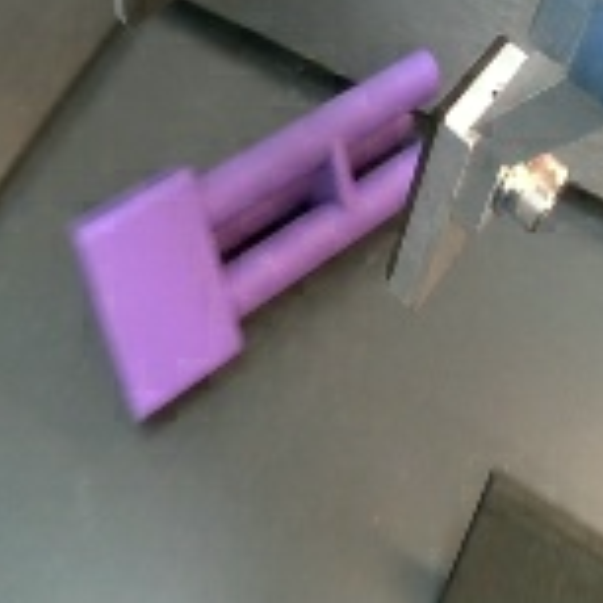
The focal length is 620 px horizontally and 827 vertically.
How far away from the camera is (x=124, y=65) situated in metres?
0.29

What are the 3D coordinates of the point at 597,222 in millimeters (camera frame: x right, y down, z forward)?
(125, -26, 276)

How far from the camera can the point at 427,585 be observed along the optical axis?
211 mm

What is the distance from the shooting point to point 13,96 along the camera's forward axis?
0.823ft

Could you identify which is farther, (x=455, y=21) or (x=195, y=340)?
(x=455, y=21)

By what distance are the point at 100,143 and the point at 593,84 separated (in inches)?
8.65

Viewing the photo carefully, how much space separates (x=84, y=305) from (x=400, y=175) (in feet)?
0.43

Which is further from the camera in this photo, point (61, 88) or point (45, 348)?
point (61, 88)

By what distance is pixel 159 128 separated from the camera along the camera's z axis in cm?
27.5

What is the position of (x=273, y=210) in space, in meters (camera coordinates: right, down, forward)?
(-0.011, -0.026, 0.238)

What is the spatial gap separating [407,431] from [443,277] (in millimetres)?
53

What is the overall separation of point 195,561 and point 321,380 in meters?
0.07

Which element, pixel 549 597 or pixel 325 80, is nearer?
pixel 549 597

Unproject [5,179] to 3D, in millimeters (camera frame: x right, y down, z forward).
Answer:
(-129, -40, 255)

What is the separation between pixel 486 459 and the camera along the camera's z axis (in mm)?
230

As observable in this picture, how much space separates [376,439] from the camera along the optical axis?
0.23 meters

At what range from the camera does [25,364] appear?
22.5 cm

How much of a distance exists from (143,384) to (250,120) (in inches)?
4.78

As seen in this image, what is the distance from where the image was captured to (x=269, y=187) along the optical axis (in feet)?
0.72

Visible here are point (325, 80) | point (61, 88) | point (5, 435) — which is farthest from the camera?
point (325, 80)

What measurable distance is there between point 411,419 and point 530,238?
8.5cm

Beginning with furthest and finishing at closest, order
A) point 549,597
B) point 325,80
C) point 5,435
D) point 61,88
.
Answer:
point 325,80
point 61,88
point 5,435
point 549,597

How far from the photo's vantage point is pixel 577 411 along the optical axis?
24.1cm
